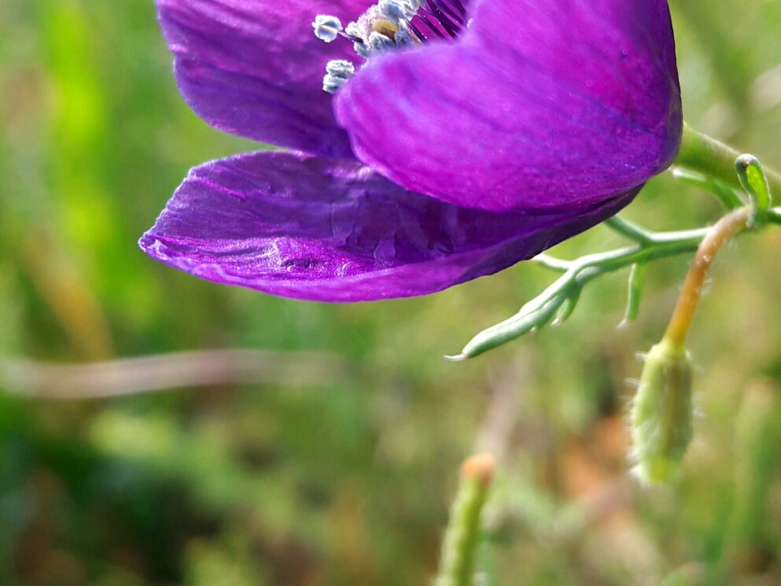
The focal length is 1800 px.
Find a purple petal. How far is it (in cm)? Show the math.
Pixel: (335, 230)
Edges: (156, 222), (621, 207)
Span in pixels = sqrt((621 - 156)^2 + (222 - 207)^2) = 465 px
Physical span ≈ 3.0 cm
Depth = focal length * physical span / span in pixels = 1800 * 3.0 / 465 = 11.6 cm
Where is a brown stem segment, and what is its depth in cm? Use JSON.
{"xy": [701, 273], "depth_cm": 11.0}
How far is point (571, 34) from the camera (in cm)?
10.3
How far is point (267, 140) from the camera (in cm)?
12.6
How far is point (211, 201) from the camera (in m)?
0.118
